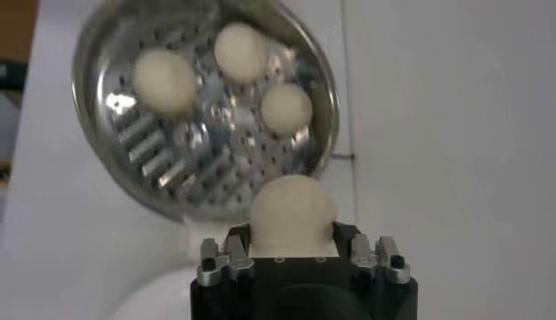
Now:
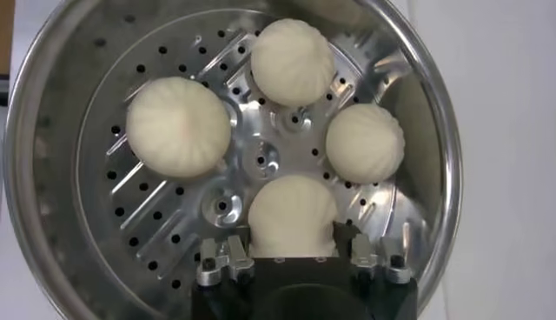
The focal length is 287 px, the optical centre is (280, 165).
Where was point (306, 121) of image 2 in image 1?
[250, 90]
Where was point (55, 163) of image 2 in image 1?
[88, 87]
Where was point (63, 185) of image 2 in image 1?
[91, 103]
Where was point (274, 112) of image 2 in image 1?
[227, 83]
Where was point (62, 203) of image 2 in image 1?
[90, 111]
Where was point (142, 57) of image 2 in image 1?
[143, 37]
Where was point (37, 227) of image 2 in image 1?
[84, 112]
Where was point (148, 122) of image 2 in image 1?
[147, 71]
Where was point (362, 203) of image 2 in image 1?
[284, 147]
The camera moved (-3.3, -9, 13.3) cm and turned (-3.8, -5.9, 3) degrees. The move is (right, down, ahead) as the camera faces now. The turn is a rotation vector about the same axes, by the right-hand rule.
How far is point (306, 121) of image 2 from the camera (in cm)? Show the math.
In image 1: (250, 90)
Lens distortion: small
With the camera's turn undone = (250, 90) rotated by (3.8, 5.9, -3) degrees = (275, 71)
Parallax in y = 71 - 121 = -50 px
Pixels from centre = 71 - 165 = -94 px
Depth = (focal length * move down - pixels from centre * move ahead) / parallax = (287 * (-9) - (-94) * 13.3) / (-50) = (-2583 - (-1250.2)) / (-50) = -1332.8 / (-50) = 26.7 cm
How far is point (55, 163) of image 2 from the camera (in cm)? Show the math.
In image 1: (88, 87)
Lens distortion: small
With the camera's turn undone = (88, 87) rotated by (3.8, 5.9, -3) degrees = (121, 81)
Parallax in y = 81 - 163 = -82 px
Pixels from centre = 81 - 165 = -84 px
Depth = (focal length * move down - pixels from centre * move ahead) / parallax = (287 * (-9) - (-84) * 13.3) / (-82) = (-2583 - (-1117.2)) / (-82) = -1465.8 / (-82) = 17.9 cm
